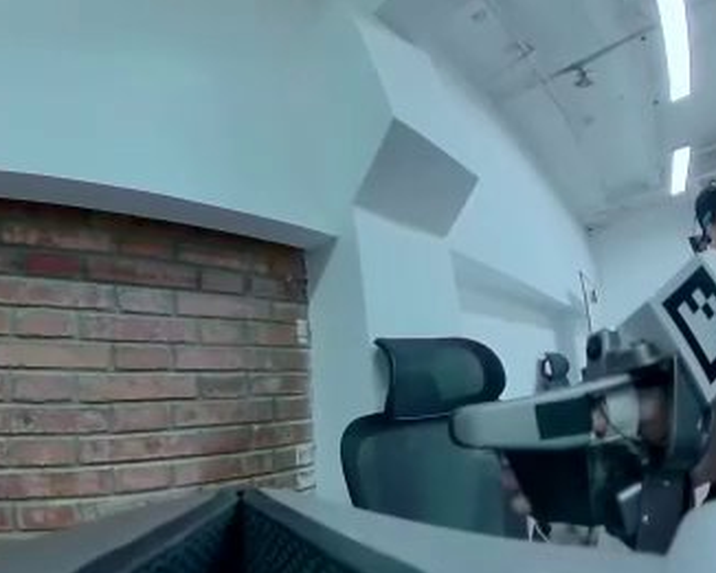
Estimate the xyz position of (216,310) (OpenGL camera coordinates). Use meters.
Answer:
(-0.292, -0.049, -0.651)

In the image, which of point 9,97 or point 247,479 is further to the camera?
point 247,479

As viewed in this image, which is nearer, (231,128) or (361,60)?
(231,128)

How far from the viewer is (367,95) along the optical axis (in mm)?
758

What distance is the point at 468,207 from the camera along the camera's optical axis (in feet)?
4.43

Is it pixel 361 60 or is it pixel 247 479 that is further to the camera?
pixel 361 60

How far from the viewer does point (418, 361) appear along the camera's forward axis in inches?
25.07

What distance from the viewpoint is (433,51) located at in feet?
5.85

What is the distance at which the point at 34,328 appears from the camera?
37.1 cm

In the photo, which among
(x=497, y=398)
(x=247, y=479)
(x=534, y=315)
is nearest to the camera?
(x=247, y=479)

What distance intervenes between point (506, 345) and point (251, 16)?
67.63 inches

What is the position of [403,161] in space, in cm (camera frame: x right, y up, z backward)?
(11.3, 28.7, -79.1)

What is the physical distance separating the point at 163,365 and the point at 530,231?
2079 mm

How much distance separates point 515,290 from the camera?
1720 mm

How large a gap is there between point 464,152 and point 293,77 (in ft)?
1.66

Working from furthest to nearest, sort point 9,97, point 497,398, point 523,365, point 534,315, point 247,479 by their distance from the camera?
point 534,315
point 523,365
point 497,398
point 247,479
point 9,97

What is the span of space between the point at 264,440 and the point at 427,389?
35.7 cm

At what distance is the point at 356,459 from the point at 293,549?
1.591 feet

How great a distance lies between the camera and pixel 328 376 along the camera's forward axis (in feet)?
2.50

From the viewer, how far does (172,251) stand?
0.61 m

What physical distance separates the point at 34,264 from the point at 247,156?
18.83 inches

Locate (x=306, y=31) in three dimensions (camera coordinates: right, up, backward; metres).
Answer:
(-0.102, 0.815, -0.944)

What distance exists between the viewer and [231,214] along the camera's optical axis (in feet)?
1.99
